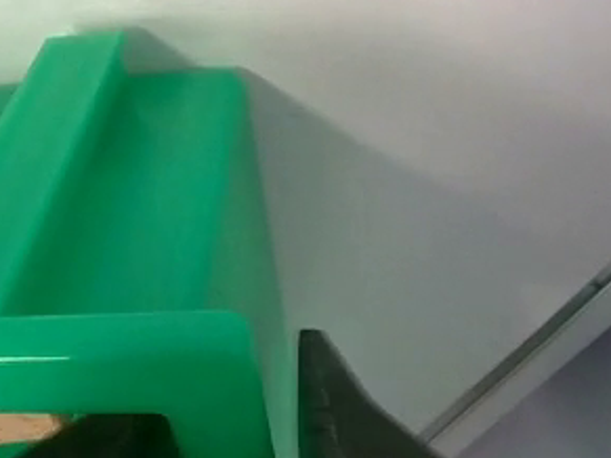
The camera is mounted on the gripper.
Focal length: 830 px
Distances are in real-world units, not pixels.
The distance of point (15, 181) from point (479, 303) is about 10.9 centimeters.
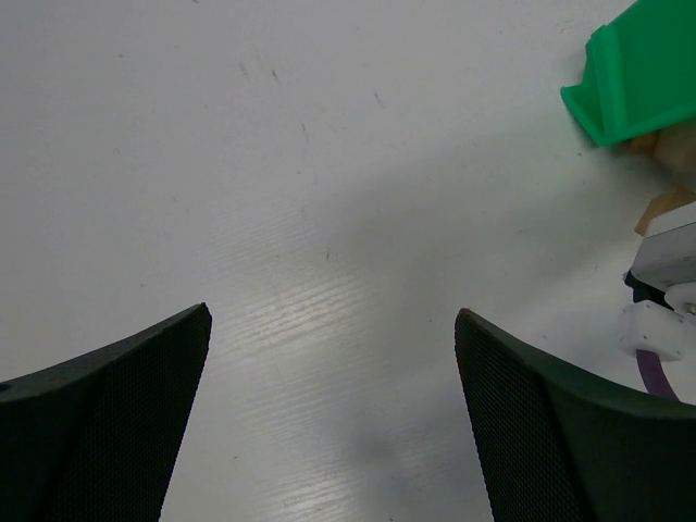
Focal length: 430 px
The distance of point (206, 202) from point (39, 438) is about 27.7 centimeters.
